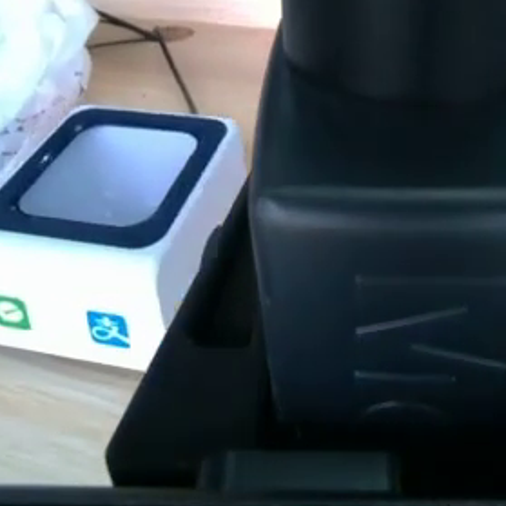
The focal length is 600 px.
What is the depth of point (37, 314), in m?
0.246
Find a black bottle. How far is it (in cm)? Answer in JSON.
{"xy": [430, 245], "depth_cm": 5.7}
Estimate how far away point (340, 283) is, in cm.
6.0
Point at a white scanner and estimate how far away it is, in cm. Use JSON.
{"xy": [95, 258], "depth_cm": 23.2}
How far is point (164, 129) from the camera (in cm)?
30.1
